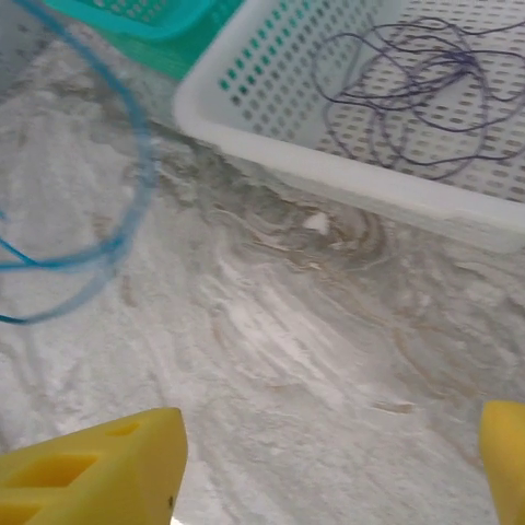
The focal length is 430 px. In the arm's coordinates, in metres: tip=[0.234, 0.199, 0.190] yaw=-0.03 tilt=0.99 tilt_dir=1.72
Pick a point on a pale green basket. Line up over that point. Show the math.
Pale green basket: pixel (164, 35)
Spot straight below the gripper: (414, 475)
Error right in the image ≈ -0.139 m
Error up in the image ≈ 0.294 m
Image right, in the arm's axes = (cos(yaw), sin(yaw)) = (cos(-0.03), sin(-0.03)) = (1.000, -0.030)
Image up, in the arm's axes = (-sin(yaw), cos(yaw)) = (0.030, 1.000)
Move = error right × image right + error up × image up = -0.139 × (1.000, -0.030) + 0.294 × (0.030, 1.000) = (-0.130, 0.298) m
New position = tip + move = (0.234, 0.199) + (-0.130, 0.298) = (0.104, 0.497) m
Distance to move = √((-0.130)² + 0.298²) = 0.325 m
Lined up to begin with (within 0.02 m)? 0.325 ≥ 0.02, so no
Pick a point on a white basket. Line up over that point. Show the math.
White basket: pixel (249, 101)
Spot straight below the gripper: (414, 475)
Error right in the image ≈ -0.083 m
Error up in the image ≈ 0.248 m
Image right, in the arm's axes = (cos(yaw), sin(yaw)) = (cos(-0.03), sin(-0.03)) = (1.000, -0.030)
Image up, in the arm's axes = (-sin(yaw), cos(yaw)) = (0.030, 1.000)
Move = error right × image right + error up × image up = -0.083 × (1.000, -0.030) + 0.248 × (0.030, 1.000) = (-0.076, 0.250) m
New position = tip + move = (0.234, 0.199) + (-0.076, 0.250) = (0.158, 0.449) m
Distance to move = √((-0.076)² + 0.250²) = 0.261 m
Lined up to begin with (within 0.02 m)? 0.261 ≥ 0.02, so no
